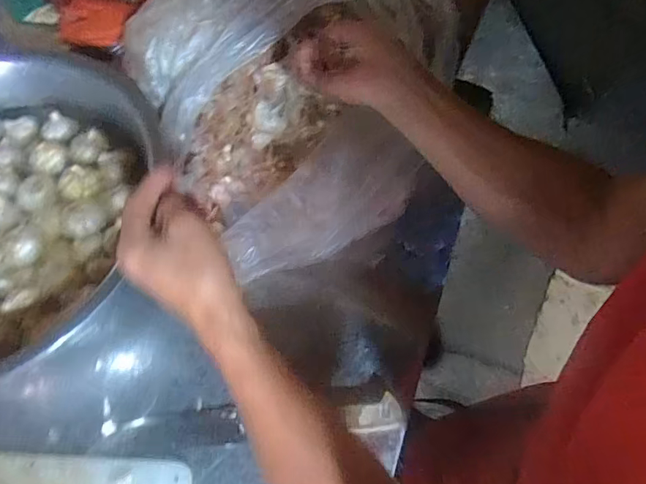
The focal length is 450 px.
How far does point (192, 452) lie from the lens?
511mm

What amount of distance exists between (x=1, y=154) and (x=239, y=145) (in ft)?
1.066

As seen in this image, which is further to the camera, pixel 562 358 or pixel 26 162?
pixel 562 358

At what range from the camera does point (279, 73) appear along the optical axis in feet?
1.937

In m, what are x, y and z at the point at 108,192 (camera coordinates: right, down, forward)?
(-0.278, -0.064, 0.555)

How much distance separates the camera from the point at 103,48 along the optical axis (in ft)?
2.457

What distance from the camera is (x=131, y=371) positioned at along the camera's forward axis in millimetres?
548

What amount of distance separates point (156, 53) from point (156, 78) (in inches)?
1.27

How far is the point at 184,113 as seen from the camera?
1.752ft

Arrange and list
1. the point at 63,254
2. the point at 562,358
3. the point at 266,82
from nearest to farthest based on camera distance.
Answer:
the point at 63,254
the point at 266,82
the point at 562,358

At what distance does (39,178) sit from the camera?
22.05 inches

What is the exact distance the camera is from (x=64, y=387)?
53.3 cm

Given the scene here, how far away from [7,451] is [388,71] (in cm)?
58.8

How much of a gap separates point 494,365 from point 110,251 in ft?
3.935

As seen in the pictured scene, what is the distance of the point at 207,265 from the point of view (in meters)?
0.326

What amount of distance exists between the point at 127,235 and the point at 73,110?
0.384m

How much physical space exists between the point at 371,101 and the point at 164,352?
39.0 cm

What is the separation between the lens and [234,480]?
0.509m

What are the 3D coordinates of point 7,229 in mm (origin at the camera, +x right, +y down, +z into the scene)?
(-387, -15, 518)

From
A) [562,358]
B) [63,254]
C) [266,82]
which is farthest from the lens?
[562,358]

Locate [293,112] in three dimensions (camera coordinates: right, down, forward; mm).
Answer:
(-40, -170, 575)

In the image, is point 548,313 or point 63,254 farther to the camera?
point 548,313

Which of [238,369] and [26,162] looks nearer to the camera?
[238,369]
